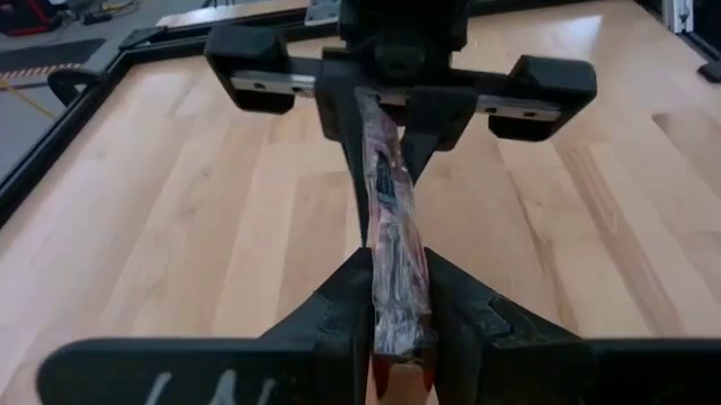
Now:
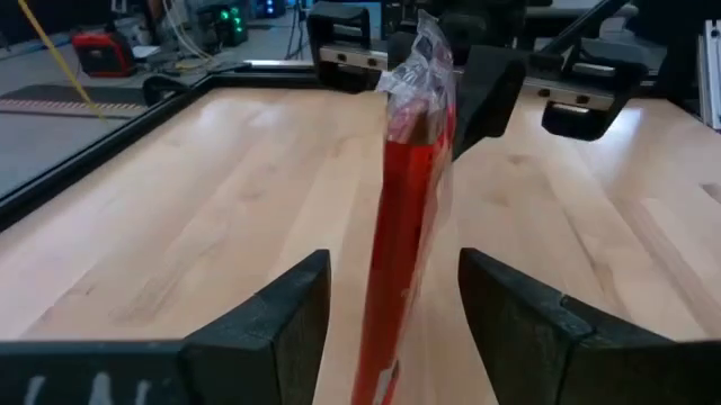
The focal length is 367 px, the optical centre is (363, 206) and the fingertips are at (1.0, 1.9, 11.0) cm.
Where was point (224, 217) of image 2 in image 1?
[164, 245]
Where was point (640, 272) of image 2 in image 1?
[580, 243]
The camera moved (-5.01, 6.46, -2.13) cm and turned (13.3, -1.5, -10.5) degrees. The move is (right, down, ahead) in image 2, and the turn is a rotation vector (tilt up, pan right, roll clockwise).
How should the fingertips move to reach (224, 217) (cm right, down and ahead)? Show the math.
In image 1: (164, 245)
Lens distortion: small
Corrected for the turn = (164, 245) rotated by (-13.3, 1.5, 10.5) degrees = (157, 295)
Parallax in y = 295 - 217 = 78 px
Pixels from centre = 295 - 206 = 89 px
Depth = (focal length * move down - pixels from centre * move ahead) / parallax = (367 * 6.46 - 89 * (-2.13)) / 78 = (2370.82 - (-189.57)) / 78 = 2560.39 / 78 = 32.8 cm
Right of the camera = (x - centre x) * depth / focal length = (224 - 363) * 32.8 / 367 = -12.4 cm
Down from the camera = (y - centre y) * depth / focal length = (217 - 206) * 32.8 / 367 = 1.0 cm
From the fingertips = (right, down, depth) - fingertips = (-12.4, 1.0, 32.8) - (1.0, 1.9, 11.0) = (-13.4, -0.9, 21.8) cm
If I closed now, would that point be between the fingertips? no
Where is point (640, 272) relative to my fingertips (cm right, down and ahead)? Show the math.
In image 1: (580, 243)
Lens distortion: small
Corrected for the turn = (580, 243) rotated by (-13.3, 1.5, 10.5) degrees = (589, 378)
Parallax in y = 378 - 272 = 106 px
Pixels from centre = 378 - 206 = 172 px
Depth = (focal length * move down - pixels from centre * move ahead) / parallax = (367 * 6.46 - 172 * (-2.13)) / 106 = (2370.82 - (-366.36)) / 106 = 2737.18 / 106 = 25.8 cm
Right of the camera ≈ 19.8 cm
Down from the camera ≈ 4.7 cm
From the fingertips = (right, down, depth) - fingertips = (19.8, 4.7, 25.8) - (1.0, 1.9, 11.0) = (18.8, 2.8, 14.8) cm
If I closed now, would that point be between the fingertips? no
